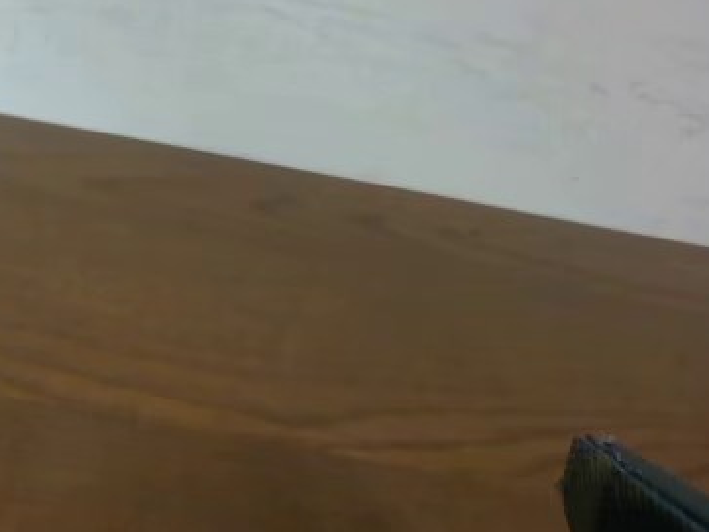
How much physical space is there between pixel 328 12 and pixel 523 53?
0.171m

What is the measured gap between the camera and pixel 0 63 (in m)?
0.529

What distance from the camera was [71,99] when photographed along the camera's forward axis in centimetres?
55.2

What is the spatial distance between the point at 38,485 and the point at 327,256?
0.272 metres

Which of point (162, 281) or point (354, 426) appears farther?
point (162, 281)

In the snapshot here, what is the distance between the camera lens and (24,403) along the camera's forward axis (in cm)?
29.6

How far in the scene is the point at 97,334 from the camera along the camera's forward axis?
350mm

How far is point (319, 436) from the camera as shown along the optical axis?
33.3 centimetres

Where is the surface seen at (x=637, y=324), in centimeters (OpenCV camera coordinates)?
(20.9, 4.4, 51.6)

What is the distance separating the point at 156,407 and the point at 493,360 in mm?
221

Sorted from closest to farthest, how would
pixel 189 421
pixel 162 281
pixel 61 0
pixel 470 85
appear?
pixel 189 421 < pixel 162 281 < pixel 61 0 < pixel 470 85

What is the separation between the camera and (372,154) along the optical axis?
60.5 centimetres

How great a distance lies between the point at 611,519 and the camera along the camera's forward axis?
9.0 cm

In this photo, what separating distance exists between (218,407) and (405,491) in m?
0.102

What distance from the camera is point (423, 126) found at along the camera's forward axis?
594mm

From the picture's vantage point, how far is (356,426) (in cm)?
34.6

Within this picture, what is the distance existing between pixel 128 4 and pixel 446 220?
0.336 metres

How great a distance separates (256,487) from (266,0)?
0.398 meters

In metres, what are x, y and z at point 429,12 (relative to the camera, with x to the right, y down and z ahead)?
(0.061, -0.212, 0.540)

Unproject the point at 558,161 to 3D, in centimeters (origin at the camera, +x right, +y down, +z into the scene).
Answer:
(18.7, -9.8, 62.3)

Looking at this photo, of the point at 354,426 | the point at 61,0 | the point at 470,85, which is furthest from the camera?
the point at 470,85

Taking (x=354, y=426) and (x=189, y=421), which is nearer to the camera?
(x=189, y=421)

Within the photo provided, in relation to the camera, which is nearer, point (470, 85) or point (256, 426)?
point (256, 426)
